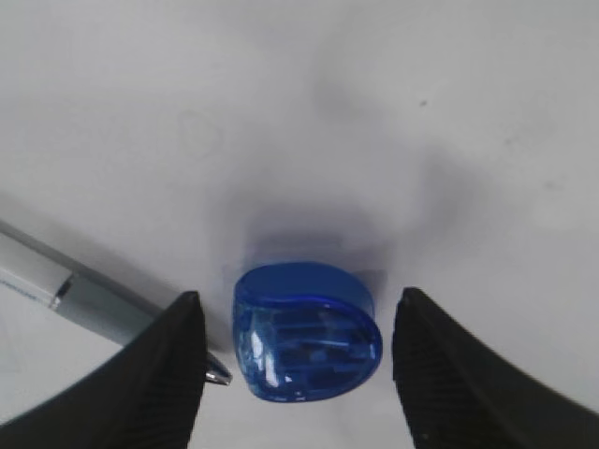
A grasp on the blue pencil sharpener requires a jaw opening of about 3.8 cm.
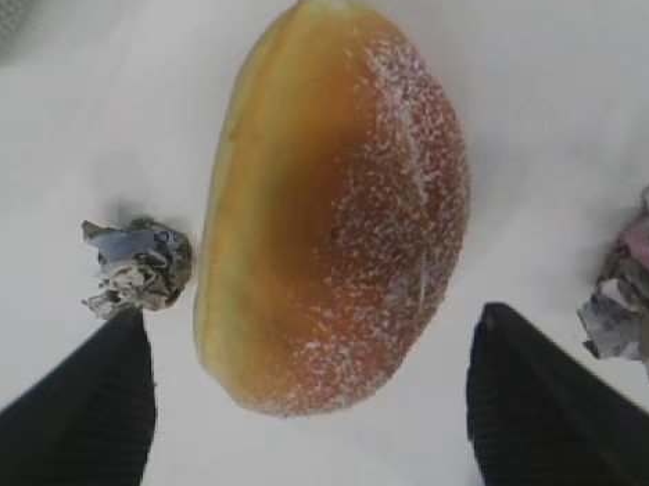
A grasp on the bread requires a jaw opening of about 6.0 cm.
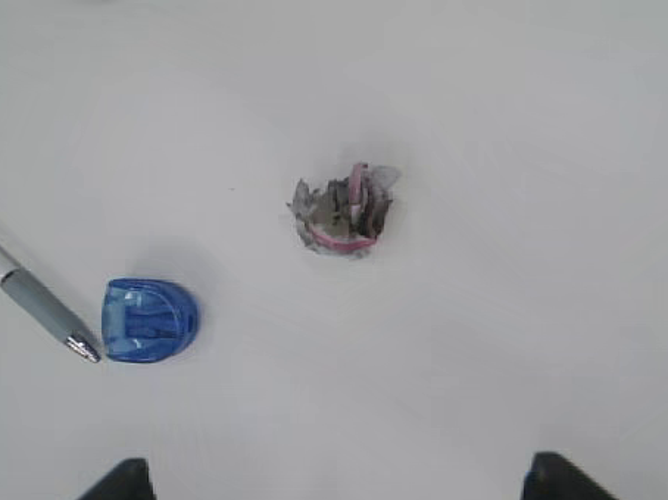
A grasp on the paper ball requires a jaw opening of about 3.9 cm.
